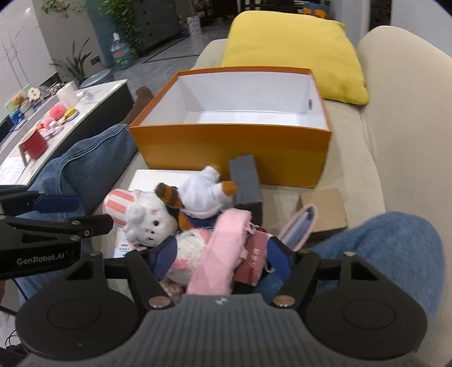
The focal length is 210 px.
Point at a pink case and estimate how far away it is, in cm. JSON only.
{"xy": [299, 226], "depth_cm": 17.5}
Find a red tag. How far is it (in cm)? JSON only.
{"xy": [254, 260], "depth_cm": 18.5}
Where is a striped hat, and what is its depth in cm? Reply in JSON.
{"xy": [115, 206], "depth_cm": 25.8}
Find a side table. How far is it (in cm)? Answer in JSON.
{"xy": [85, 96], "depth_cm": 87.0}
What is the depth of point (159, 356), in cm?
3.4
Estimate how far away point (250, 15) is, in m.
0.553
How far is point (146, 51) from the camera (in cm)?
253.1
